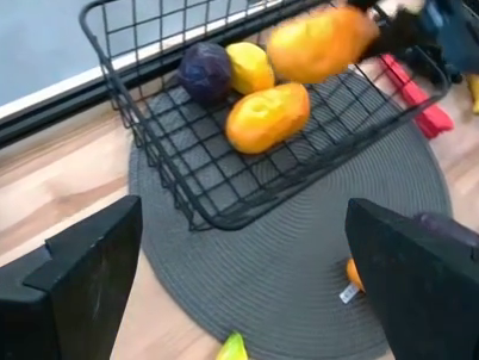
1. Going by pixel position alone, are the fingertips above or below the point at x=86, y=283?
Above.
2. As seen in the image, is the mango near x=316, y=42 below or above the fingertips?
Above.
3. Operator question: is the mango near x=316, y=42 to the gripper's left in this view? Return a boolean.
false
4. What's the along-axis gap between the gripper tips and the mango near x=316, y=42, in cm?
22.3 cm forward.
